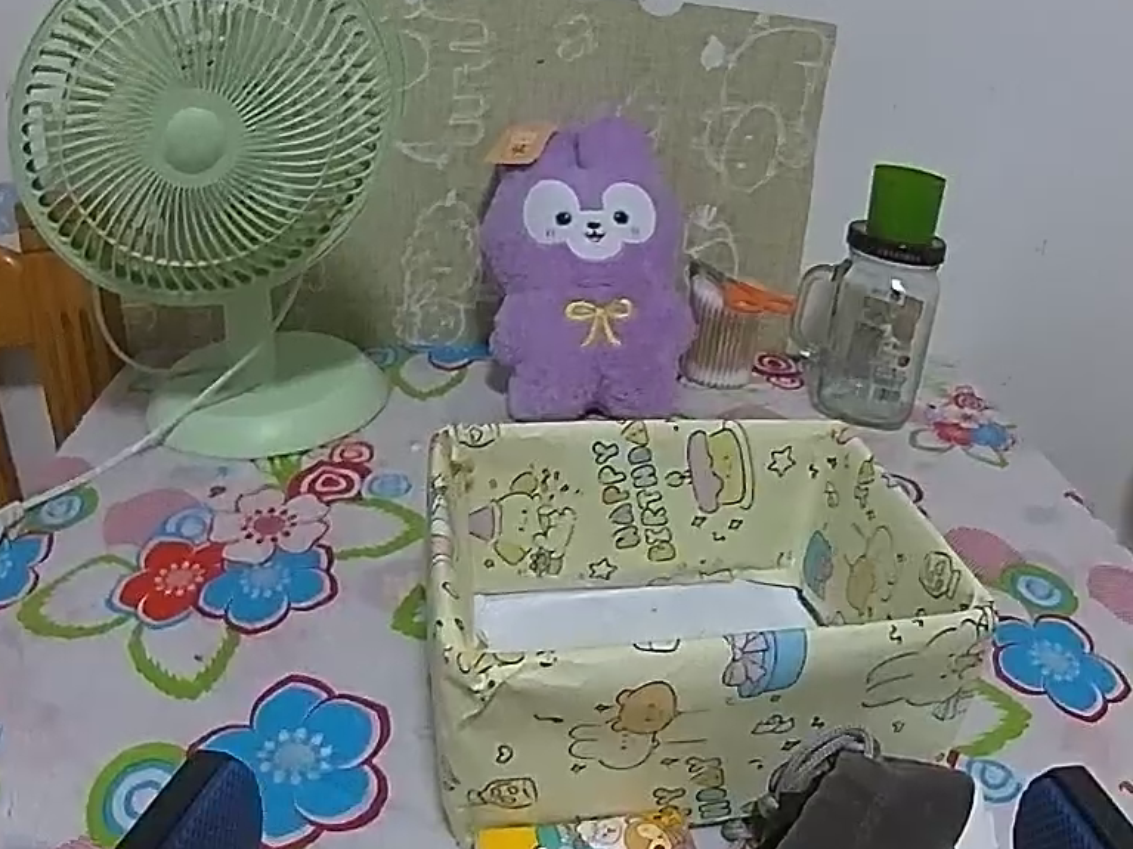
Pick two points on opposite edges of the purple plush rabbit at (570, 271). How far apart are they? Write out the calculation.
Actual span ≈ 13.0 cm
Edge pixels: (494, 279), (681, 261)
Span in pixels = √((681 - 494)² + (279 - 261)²) = 188 px
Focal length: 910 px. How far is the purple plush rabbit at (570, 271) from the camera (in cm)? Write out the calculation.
Depth = focal length · actual span / span in pixels = 910 · 13.0 / 188 = 62.9 cm
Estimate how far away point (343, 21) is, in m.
0.410
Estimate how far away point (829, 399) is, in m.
0.662
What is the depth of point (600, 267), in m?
0.592
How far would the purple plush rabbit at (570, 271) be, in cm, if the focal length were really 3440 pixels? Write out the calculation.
Depth = focal length · actual span / span in pixels = 3440 · 13.0 / 188 = 237.9 cm
